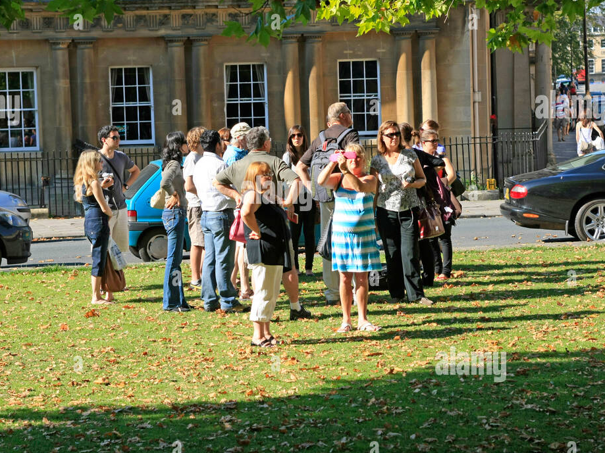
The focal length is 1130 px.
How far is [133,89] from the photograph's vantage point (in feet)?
102

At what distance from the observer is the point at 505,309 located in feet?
39.4

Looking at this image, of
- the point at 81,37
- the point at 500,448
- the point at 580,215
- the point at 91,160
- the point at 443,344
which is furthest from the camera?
the point at 81,37

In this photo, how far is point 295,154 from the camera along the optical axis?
14.2m

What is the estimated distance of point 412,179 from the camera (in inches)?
474

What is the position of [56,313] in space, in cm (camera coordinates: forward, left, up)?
(1286, 280, -99)

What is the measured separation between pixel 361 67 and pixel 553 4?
807 inches

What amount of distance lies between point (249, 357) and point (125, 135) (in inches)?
866

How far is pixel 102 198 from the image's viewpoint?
12623 millimetres

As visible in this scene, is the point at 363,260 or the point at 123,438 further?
the point at 363,260

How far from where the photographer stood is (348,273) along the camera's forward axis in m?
10.7

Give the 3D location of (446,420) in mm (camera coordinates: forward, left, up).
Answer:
(7522, -947, -1283)

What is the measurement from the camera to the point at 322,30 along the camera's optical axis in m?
31.2

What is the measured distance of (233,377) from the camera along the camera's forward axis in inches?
361

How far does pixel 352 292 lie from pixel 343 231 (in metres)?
1.13

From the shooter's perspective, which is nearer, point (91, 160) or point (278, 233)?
point (278, 233)

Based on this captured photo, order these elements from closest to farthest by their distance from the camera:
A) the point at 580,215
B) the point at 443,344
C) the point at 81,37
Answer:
the point at 443,344, the point at 580,215, the point at 81,37

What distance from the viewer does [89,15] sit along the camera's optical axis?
301 inches

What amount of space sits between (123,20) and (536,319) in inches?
836

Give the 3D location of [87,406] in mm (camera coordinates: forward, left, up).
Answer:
(8305, 1581, -1325)

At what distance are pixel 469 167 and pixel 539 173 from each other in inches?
506

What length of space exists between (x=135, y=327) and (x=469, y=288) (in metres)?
4.15

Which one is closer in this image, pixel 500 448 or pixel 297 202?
pixel 500 448
